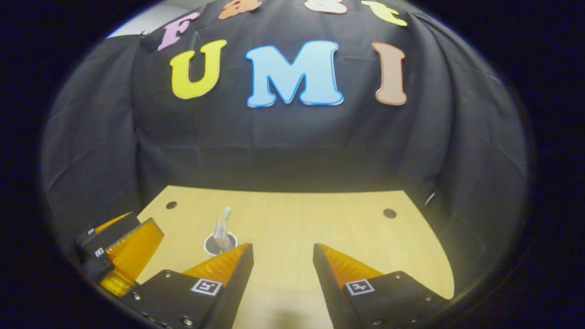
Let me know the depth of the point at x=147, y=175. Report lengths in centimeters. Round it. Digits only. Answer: 65
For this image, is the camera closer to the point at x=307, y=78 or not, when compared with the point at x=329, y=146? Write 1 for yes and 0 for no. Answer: 1
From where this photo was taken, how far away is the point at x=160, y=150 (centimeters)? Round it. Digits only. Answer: 68
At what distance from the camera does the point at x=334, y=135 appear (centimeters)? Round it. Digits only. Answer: 56
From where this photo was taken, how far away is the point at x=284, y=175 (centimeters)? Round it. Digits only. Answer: 66
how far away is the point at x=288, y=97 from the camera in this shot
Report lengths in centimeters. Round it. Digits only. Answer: 53
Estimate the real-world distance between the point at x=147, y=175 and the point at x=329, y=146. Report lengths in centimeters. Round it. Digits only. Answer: 97
